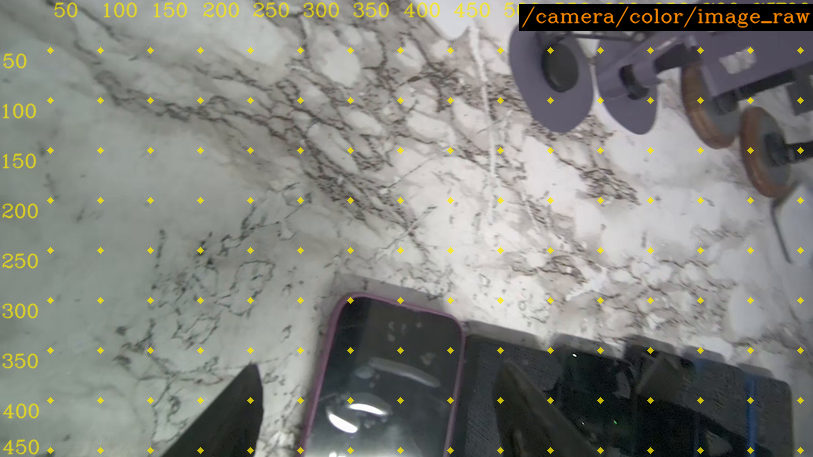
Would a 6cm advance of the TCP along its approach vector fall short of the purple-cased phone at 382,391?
no
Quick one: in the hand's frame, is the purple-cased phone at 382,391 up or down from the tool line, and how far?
down by 5.3cm
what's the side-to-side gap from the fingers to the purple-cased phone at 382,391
right by 0.3cm
